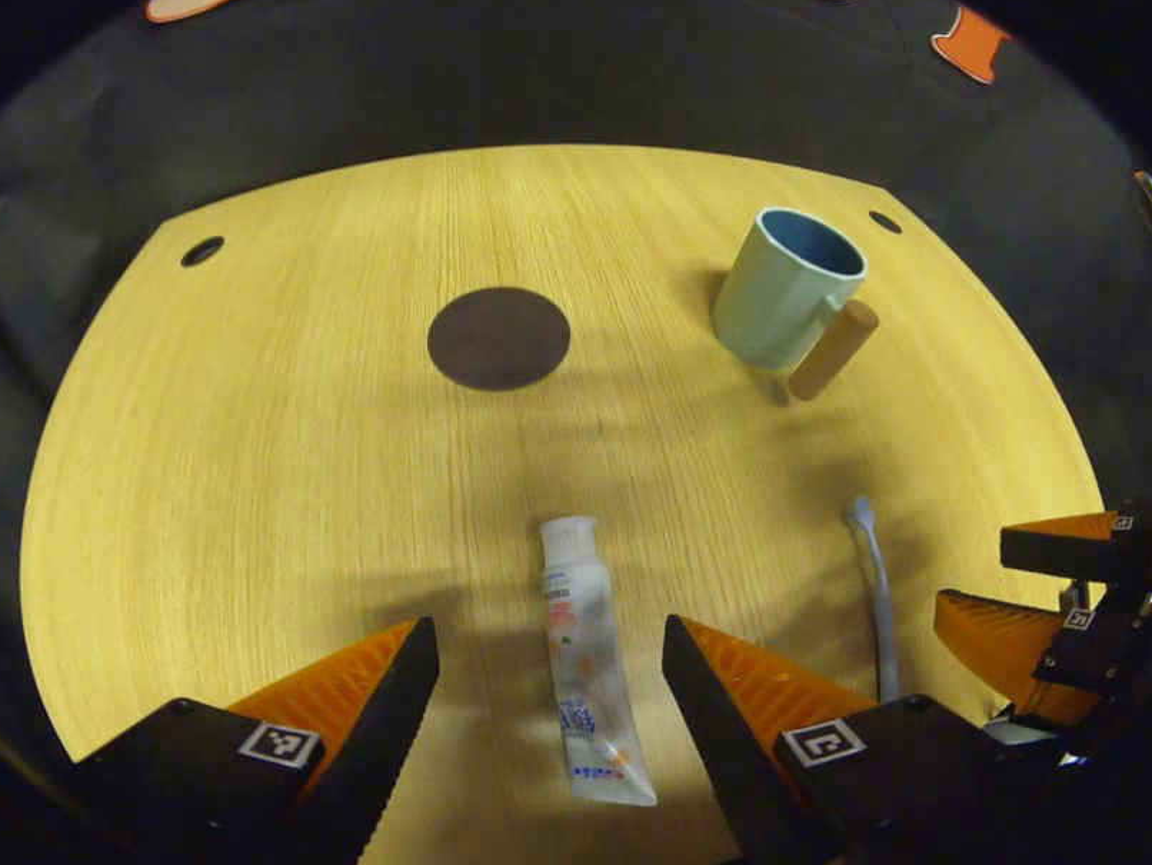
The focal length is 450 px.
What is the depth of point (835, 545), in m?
0.219
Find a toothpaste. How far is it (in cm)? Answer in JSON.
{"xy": [570, 589], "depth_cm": 18.6}
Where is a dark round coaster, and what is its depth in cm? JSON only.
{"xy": [500, 325], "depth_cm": 27.8}
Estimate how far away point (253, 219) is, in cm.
33.6
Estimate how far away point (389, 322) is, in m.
0.277
